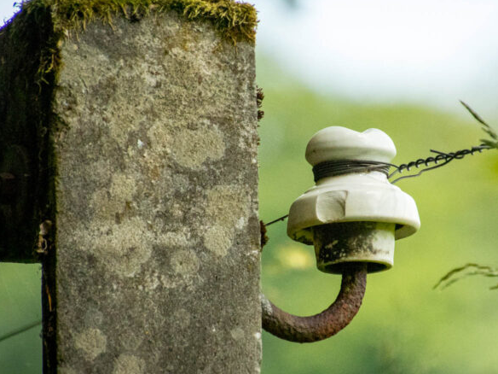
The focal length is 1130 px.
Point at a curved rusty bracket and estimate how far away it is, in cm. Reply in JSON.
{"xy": [322, 318], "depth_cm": 61.9}
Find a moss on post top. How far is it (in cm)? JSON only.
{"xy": [141, 6], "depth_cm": 56.6}
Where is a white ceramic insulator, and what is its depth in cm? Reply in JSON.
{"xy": [352, 186], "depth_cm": 61.4}
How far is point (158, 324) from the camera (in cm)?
54.5
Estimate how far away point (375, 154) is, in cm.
63.4
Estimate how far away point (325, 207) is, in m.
0.609
